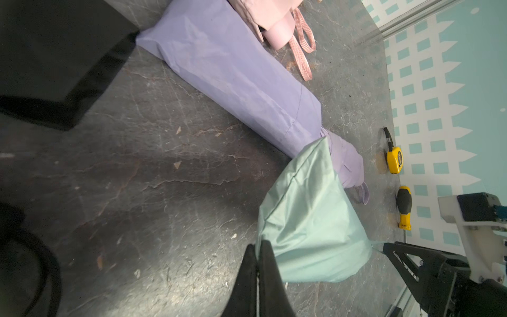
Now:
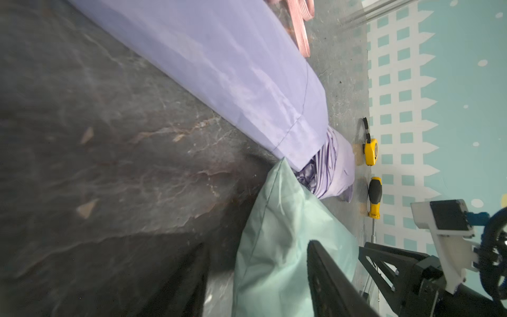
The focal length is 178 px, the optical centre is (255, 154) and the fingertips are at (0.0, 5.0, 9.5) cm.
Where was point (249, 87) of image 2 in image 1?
[258, 103]
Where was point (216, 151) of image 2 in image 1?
[239, 144]
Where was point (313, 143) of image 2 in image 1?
[308, 140]
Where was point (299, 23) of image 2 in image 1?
[300, 56]
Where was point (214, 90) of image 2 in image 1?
[237, 107]
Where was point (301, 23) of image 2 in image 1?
[302, 56]
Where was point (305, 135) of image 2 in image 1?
[301, 134]
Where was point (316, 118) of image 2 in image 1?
[309, 122]
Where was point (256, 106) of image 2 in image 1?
[263, 115]
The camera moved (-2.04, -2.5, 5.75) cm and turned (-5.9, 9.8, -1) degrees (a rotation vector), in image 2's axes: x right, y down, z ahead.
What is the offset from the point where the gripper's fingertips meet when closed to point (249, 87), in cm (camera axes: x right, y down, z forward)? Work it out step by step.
Same point in image 1: (258, 103)
Lens distortion: small
With the camera's turn undone = (258, 103) rotated by (5.9, -9.8, 1) degrees = (228, 82)
Disparity in x = 228 − 249 = -21 px
Pixels from centre = 228 − 255 = -27 px
Depth = (focal length × move right − pixels from centre × move ahead) ÷ disparity = (178 × (-2.04) − (-27) × 5.75) ÷ (-21) = (-363.12 − (-155.25)) ÷ (-21) = -207.87 ÷ (-21) = 9.9 cm
Right of the camera ≈ -0.3 cm
Down from the camera ≈ -3.5 cm
Offset = (right, down, depth) − fingertips = (-0.3, -3.5, 9.9) − (0.0, 5.0, 9.5) = (-0.3, -8.5, 0.4) cm
Between the fingers? no
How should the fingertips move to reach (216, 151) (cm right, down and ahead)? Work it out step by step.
Same point in image 1: (239, 144)
Lens distortion: small
With the camera's turn undone = (239, 144) rotated by (5.9, -9.8, 1) degrees = (207, 124)
Disparity in y = 124 − 151 = -27 px
Pixels from centre = 124 − 154 = -30 px
Depth = (focal length × move down − pixels from centre × move ahead) ÷ disparity = (178 × (-2.5) − (-30) × 5.75) ÷ (-27) = (-445 − (-172.5)) ÷ (-27) = -272.5 ÷ (-27) = 10.1 cm
Right of the camera = (x − centre x) × depth ÷ focal length = (216 − 255) × 10.1 ÷ 178 = -2.2 cm
Down from the camera = (y − centre y) × depth ÷ focal length = (151 − 154) × 10.1 ÷ 178 = -0.2 cm
Offset = (right, down, depth) − fingertips = (-2.2, -0.2, 10.1) − (0.0, 5.0, 9.5) = (-2.2, -5.2, 0.6) cm
Between the fingers? no
